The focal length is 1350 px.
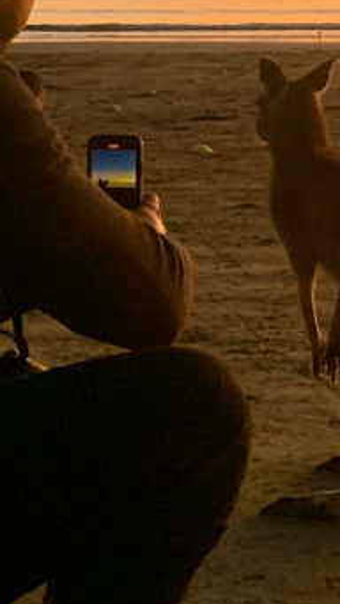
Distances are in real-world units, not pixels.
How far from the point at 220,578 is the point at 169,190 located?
15.1 ft

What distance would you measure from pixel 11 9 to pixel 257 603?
1355mm

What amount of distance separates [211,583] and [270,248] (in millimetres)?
3141

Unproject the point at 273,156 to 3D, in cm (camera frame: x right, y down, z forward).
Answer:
(29, -41, 382)

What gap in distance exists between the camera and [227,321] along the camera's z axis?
4.64m

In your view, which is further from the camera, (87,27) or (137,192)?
(87,27)

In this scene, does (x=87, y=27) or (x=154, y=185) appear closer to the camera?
(x=154, y=185)

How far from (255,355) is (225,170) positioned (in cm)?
376

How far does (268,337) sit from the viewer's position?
14.6 feet

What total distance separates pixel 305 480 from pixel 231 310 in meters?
1.55

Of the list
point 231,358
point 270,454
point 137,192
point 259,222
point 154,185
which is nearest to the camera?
point 137,192

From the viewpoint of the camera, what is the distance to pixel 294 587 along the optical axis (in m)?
2.72

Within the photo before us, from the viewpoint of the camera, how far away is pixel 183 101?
458 inches

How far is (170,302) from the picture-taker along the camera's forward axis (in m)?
1.71

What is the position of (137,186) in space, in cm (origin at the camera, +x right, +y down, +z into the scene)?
(-5, -18, 217)

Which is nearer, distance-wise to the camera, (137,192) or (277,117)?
(137,192)

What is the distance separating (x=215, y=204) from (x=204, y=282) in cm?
165

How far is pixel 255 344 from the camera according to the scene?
14.4 feet

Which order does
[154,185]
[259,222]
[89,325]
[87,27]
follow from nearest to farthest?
1. [89,325]
2. [259,222]
3. [154,185]
4. [87,27]

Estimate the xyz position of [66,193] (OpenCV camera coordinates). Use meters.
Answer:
(-0.12, -0.12, 1.56)

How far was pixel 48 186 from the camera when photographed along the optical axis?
5.06 feet

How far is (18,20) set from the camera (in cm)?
185

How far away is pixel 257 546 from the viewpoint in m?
2.93
